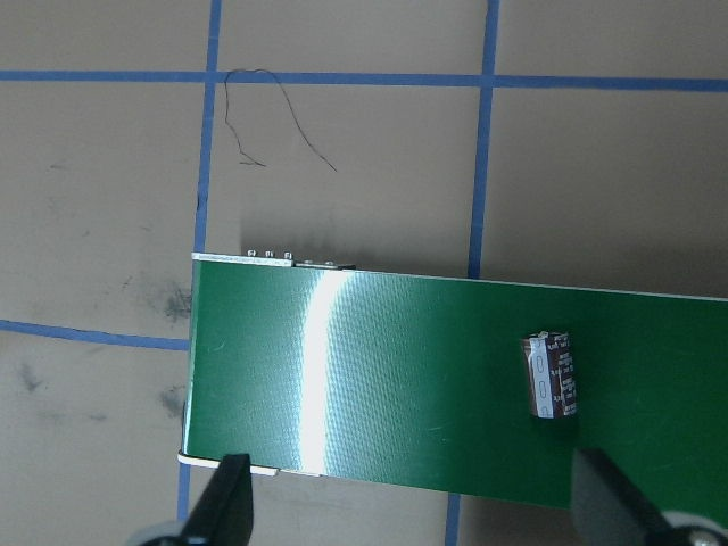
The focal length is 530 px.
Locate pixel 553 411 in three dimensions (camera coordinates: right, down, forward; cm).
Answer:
(12.3, 9.3, 35.2)

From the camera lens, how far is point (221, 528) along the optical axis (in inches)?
4.57

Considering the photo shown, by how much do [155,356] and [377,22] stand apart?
35.6 cm

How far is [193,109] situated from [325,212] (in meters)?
0.15

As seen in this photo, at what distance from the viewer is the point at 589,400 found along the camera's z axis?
360 millimetres

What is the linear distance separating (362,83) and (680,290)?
1.008 ft

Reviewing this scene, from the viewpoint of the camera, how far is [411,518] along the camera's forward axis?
0.45 metres

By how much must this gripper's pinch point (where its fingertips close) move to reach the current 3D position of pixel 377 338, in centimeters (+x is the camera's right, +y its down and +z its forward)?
(-0.6, -1.0, 22.2)

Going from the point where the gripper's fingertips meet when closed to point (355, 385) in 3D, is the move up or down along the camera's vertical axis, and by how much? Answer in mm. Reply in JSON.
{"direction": "down", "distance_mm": 24}

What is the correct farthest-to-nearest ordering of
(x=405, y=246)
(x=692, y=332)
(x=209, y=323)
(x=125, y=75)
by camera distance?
(x=125, y=75) → (x=405, y=246) → (x=209, y=323) → (x=692, y=332)

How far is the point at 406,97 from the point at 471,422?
0.875ft

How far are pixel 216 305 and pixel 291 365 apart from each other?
0.07 m

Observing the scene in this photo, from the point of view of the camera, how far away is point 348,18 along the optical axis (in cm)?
45.0

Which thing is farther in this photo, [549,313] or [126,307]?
[126,307]

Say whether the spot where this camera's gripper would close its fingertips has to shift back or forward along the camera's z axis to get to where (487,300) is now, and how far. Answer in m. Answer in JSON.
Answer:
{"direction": "forward", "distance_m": 0.209}

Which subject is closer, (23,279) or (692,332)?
(692,332)

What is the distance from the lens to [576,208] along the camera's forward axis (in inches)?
16.64

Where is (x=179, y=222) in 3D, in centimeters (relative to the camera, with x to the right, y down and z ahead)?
(-17.2, -4.5, 47.7)

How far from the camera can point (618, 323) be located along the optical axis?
356mm

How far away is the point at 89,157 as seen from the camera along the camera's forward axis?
49.1 cm

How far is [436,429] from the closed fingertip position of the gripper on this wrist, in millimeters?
225

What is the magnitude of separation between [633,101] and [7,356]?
0.61 metres

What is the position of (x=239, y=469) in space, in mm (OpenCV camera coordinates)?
(-33, 51, 135)

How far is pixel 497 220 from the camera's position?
0.43 meters

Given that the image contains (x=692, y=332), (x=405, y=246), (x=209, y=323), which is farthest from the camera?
(x=405, y=246)

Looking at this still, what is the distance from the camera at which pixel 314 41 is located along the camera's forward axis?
455 millimetres

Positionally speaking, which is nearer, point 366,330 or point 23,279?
point 366,330
